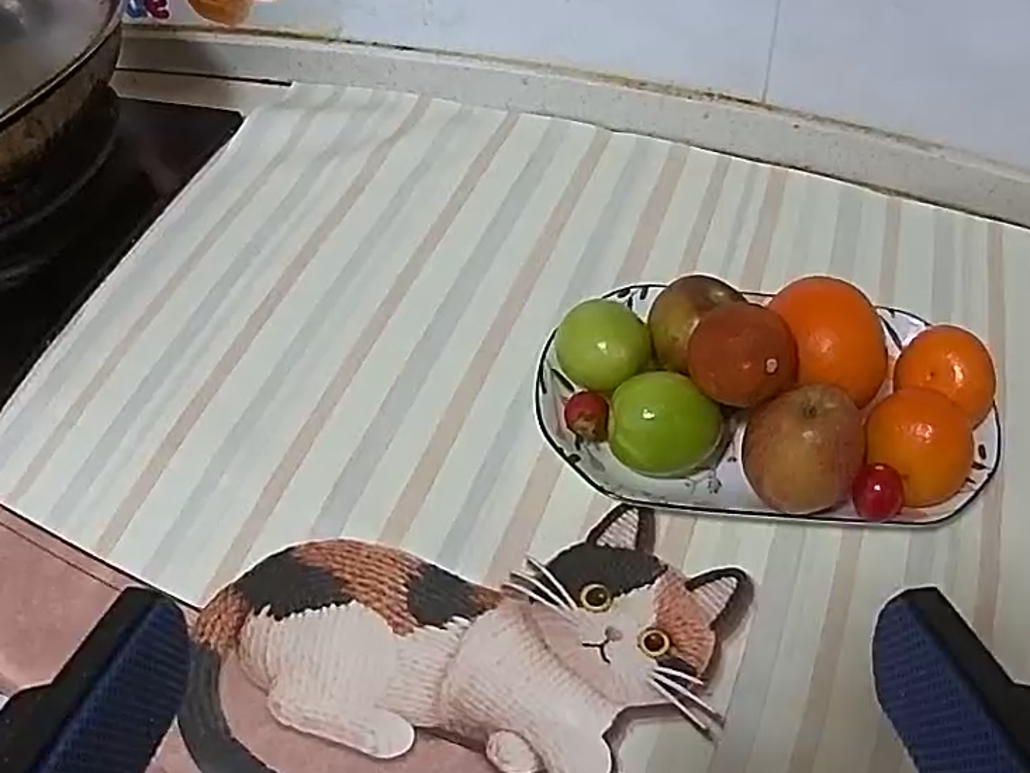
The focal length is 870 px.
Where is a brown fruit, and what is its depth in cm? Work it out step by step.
Location: (805, 441)
Opposite edges: (803, 387), (803, 513)
Apparent span = 513 − 387 = 126 px
Actual span ≈ 6.3 cm
Depth = focal length × actual span / apparent span = 870 × 6.3 / 126 = 43.5 cm
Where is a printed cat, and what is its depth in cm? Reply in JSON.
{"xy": [367, 651], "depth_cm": 42.1}
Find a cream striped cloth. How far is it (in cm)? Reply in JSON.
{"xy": [313, 351], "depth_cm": 55.5}
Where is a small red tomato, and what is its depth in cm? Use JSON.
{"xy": [875, 492], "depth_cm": 41.3}
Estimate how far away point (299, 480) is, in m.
0.491
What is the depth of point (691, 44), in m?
0.627
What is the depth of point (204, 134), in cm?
72.0
